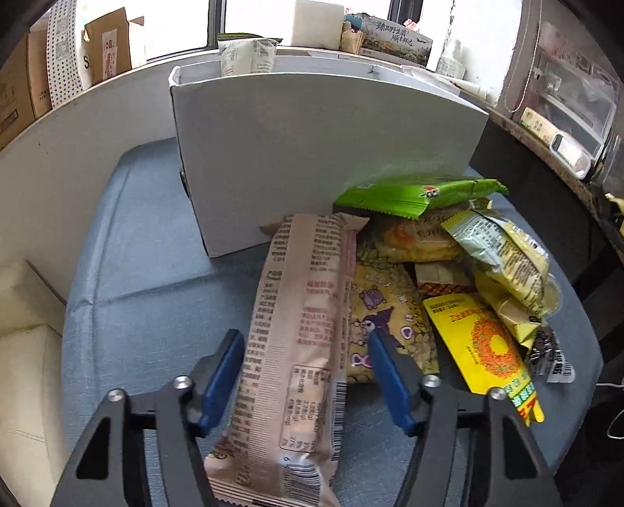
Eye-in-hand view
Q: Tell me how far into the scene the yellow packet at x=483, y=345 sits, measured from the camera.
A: It's about 12 cm away.
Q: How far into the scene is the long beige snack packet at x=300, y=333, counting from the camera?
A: Roughly 10 cm from the viewpoint.
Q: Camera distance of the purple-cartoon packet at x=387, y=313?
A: I'd estimate 13 cm.
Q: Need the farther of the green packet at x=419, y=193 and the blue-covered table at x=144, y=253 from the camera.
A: The farther one is the blue-covered table.
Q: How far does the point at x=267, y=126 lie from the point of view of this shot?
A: The depth is 11 cm.
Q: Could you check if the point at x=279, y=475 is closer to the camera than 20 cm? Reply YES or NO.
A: YES
